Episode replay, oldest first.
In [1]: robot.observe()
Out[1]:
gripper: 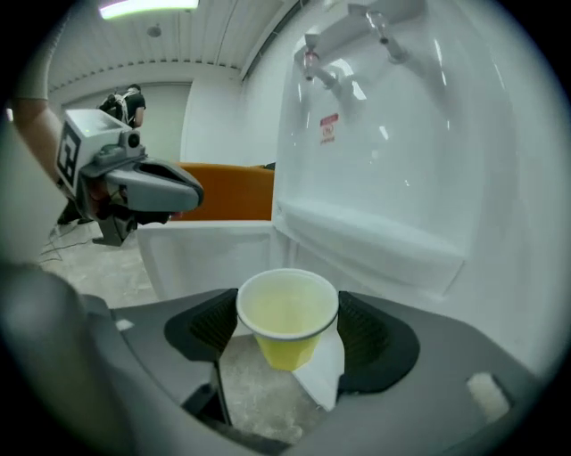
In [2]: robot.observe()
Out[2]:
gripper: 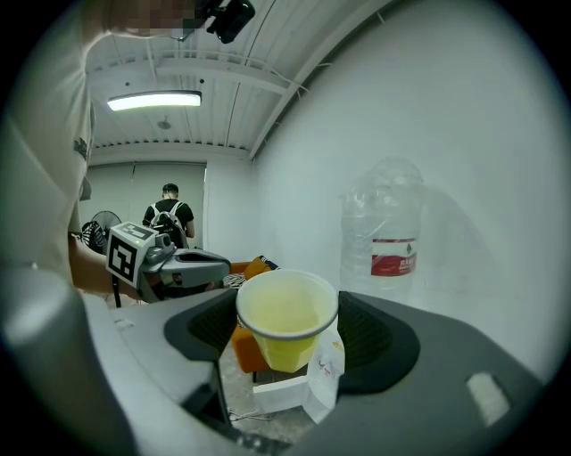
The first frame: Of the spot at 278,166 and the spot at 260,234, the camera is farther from the spot at 260,234.
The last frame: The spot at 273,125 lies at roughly 204 cm from the camera.
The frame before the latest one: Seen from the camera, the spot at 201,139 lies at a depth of 198 cm.
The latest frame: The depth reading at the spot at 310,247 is 118 cm.
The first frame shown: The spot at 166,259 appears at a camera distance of 21 cm.
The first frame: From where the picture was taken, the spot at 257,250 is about 28 cm away.
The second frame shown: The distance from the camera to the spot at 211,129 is 201 cm.
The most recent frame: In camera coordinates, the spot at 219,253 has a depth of 260 cm.
